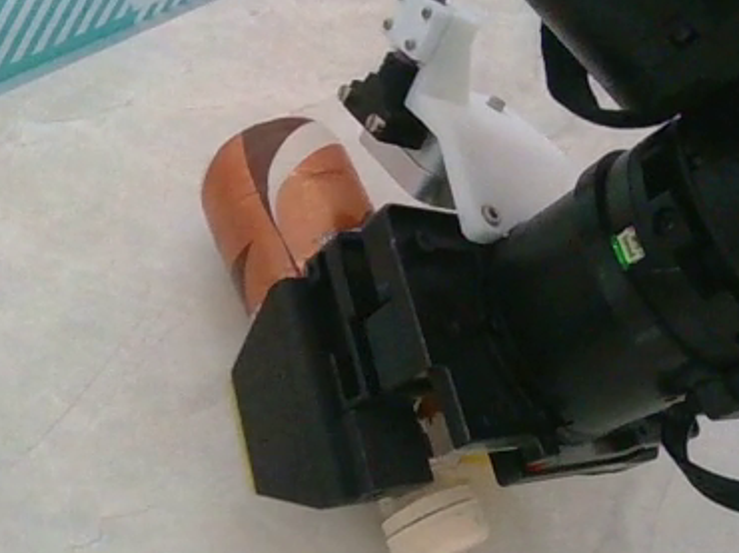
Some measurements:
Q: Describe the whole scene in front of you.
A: A black gripper with a white bracket attached reaches in from the right, over a brown-wrapped bottle lying on its side. The surface beneath is pale and slightly marked. In the top left corner there is part of something teal with white stripes.
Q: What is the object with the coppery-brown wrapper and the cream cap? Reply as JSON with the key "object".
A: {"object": "bottle"}
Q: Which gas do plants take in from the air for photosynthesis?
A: Carbon dioxide
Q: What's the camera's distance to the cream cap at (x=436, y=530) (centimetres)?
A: 23.7 centimeters.
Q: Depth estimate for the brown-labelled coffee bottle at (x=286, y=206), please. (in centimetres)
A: 26.8 centimeters.
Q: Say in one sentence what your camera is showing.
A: A black robotic gripper is over a bottle with a brown and cream wrapper, lying on a pale surface.
